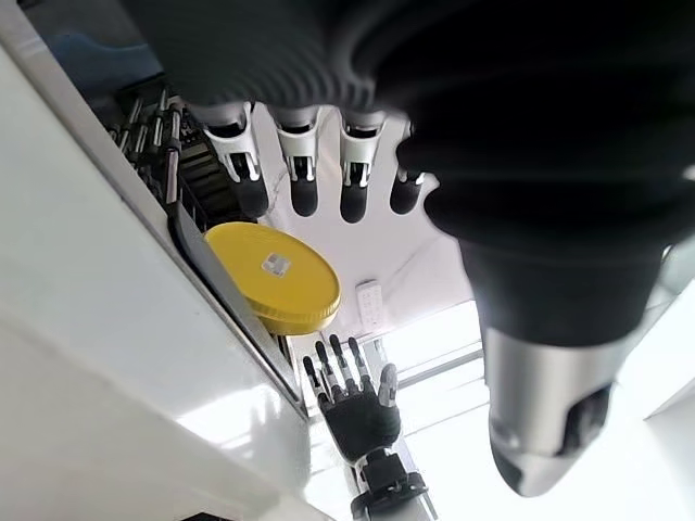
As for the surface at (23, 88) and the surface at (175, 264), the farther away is the surface at (175, 264).
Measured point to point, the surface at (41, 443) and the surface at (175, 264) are 8.3 centimetres apart.
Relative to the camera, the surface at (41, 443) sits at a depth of 12.5 centimetres.
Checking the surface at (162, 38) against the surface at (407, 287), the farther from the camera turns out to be the surface at (407, 287).
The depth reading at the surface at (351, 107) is 8.1 centimetres.
